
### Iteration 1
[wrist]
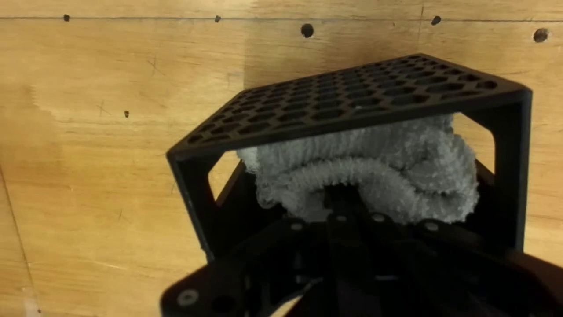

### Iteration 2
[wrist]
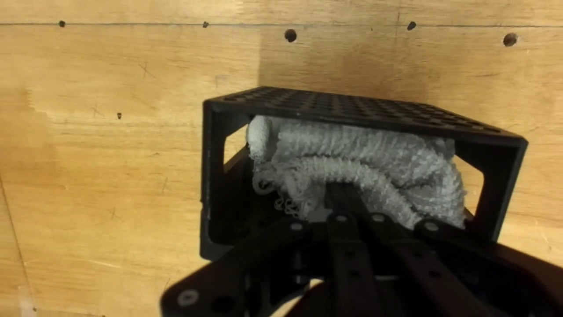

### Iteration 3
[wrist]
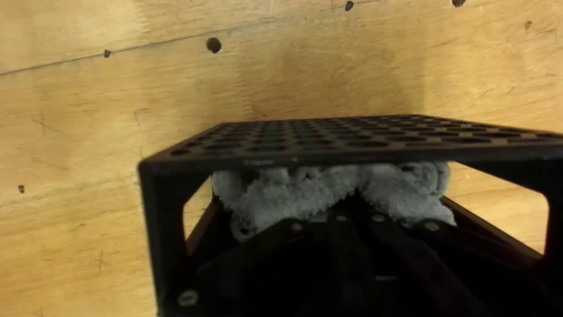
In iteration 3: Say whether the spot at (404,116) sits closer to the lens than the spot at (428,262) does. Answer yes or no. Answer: no
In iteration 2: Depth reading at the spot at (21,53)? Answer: Depth: 29.0 centimetres.
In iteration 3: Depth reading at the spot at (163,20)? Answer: 20.7 centimetres or so.
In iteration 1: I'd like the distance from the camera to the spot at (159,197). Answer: Approximately 30.2 centimetres.
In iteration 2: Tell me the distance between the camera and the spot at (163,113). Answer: 28.8 centimetres.
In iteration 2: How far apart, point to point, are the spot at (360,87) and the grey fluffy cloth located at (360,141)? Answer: 9.9 centimetres
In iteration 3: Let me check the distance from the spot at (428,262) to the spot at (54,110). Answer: My estimate is 24.1 centimetres.
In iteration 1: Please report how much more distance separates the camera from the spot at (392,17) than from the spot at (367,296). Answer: I'd say 15.4 centimetres.
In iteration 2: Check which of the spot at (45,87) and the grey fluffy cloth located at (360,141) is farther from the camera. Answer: The spot at (45,87) sits farther back.
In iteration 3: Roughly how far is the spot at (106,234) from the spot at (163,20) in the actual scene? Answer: approx 15.6 centimetres
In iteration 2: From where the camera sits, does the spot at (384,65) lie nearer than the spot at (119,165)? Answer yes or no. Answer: yes
